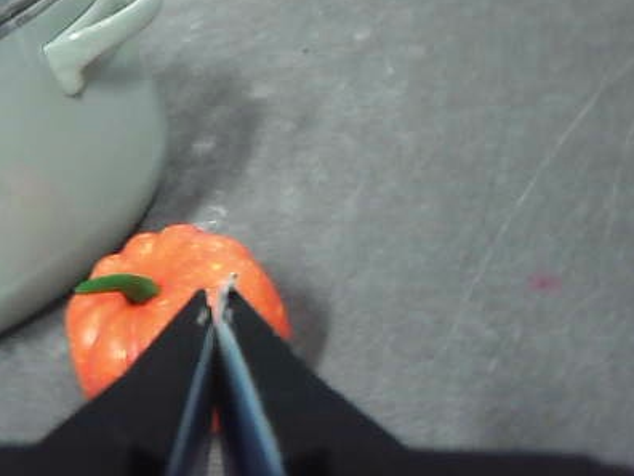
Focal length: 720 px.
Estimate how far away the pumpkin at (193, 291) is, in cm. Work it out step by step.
Actual size ≈ 7.6 cm
Edge pixels: (66, 329), (264, 271)
Size in pixels = √((264 − 66)² + (329 − 271)²) = 206 px
Distance from the camera = focal length × actual size ÷ size in pixels = 720 × 7.6 ÷ 206 = 26.6 cm
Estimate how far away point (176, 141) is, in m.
0.460
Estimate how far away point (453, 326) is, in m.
0.275
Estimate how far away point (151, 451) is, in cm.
7.3
